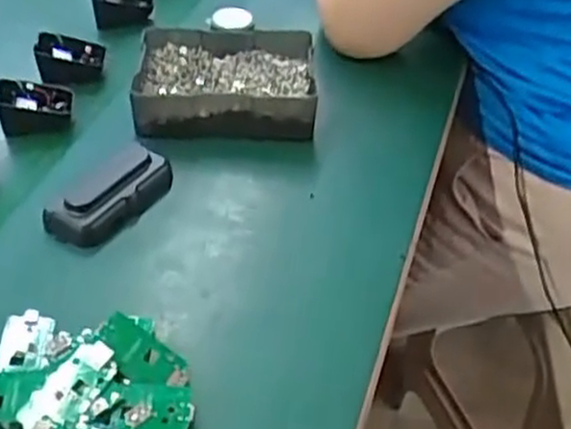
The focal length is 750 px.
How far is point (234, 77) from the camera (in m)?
0.657
